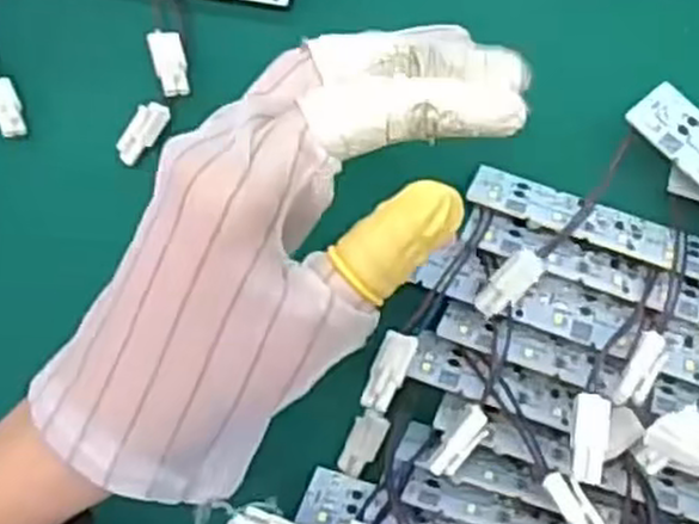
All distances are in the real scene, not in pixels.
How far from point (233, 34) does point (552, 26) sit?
4.97 inches

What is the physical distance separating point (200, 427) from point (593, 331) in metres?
0.148

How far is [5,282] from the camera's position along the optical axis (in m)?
0.476

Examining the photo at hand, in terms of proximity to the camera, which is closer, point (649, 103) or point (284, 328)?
point (284, 328)

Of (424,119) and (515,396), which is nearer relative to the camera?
(424,119)

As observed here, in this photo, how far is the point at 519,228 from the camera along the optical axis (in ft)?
1.068

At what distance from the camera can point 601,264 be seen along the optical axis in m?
0.320

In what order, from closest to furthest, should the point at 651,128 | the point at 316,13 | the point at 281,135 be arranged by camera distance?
the point at 281,135 → the point at 651,128 → the point at 316,13

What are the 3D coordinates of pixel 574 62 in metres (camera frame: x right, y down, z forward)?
(0.089, -0.079, 0.353)

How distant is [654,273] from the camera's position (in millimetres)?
314

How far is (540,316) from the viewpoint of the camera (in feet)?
1.056

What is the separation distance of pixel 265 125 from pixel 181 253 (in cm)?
3.7

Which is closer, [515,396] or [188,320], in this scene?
[188,320]

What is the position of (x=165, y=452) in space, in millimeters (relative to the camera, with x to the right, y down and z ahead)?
(-46, 48, 241)

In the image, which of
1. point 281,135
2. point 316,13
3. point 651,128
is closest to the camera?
point 281,135

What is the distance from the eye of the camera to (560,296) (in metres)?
0.325

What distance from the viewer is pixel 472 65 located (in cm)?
25.3

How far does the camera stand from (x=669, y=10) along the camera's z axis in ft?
1.145

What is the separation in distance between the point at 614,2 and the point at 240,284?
0.675 ft

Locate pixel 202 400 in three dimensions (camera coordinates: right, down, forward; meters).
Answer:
(-0.036, 0.034, 0.234)

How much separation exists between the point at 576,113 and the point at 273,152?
173 mm

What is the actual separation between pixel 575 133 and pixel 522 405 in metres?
0.111

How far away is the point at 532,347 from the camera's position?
0.320 m
